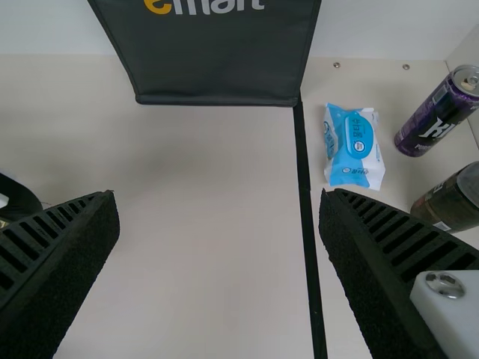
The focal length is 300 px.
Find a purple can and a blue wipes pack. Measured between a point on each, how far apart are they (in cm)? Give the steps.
Purple can: at (453, 101), depth ≈ 38.5 cm
Blue wipes pack: at (355, 162), depth ≈ 43.9 cm
Gap across the image ≈ 13.5 cm
Depth gap = 43.9 - 38.5 = 5.4 cm
Distance = √(gap across the image² + depth gap²) = √(13.5² + 5.4²) = 14.5 cm
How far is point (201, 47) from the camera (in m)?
0.43
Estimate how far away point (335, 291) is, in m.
0.41
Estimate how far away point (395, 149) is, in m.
0.51
